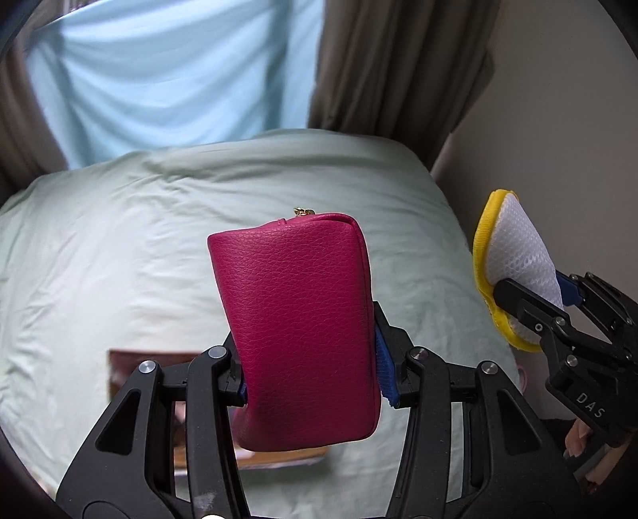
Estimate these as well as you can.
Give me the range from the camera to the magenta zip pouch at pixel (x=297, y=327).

~8.1 cm

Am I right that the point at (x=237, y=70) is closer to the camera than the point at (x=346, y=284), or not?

No

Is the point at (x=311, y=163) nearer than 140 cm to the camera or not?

Yes

